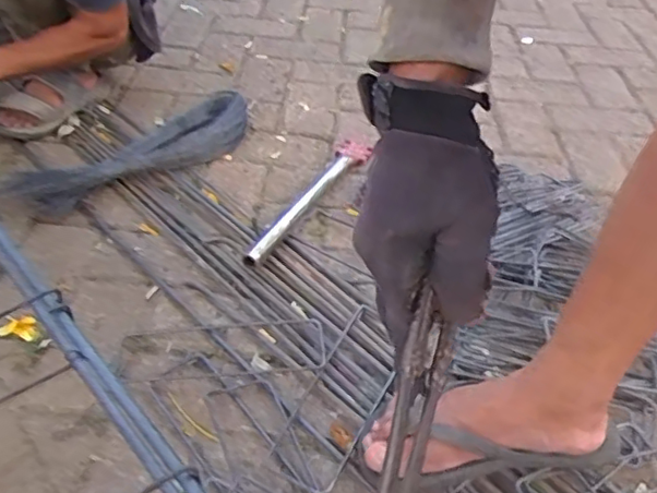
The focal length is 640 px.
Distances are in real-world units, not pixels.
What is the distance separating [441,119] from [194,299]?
51.6cm

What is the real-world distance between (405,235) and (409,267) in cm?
1.9

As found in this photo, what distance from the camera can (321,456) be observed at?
26.08 inches

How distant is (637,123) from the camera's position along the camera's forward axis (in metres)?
1.246

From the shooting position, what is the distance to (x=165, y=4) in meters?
1.533

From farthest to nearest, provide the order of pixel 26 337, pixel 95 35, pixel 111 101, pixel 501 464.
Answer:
pixel 111 101
pixel 95 35
pixel 26 337
pixel 501 464

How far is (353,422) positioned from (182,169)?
496 mm

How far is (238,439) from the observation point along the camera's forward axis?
0.675 metres

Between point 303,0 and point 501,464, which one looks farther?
point 303,0

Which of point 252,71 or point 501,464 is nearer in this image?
point 501,464

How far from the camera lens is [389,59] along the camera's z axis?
362mm

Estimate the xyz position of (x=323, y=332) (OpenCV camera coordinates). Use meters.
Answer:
(-0.006, 0.101, 0.761)

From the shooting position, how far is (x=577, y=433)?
637 millimetres

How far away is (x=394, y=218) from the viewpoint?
1.149 ft

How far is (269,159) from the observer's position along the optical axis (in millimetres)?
1057

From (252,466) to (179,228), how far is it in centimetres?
35.3

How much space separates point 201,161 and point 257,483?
0.546m

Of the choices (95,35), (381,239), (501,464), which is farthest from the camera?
(95,35)

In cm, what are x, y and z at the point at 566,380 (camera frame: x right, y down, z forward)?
(21.6, 12.1, 59.5)

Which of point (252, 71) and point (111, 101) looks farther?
point (252, 71)

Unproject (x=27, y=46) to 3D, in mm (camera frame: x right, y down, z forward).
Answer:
(-398, -265, 831)

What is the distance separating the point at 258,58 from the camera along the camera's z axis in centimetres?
133.0

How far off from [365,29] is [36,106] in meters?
0.792
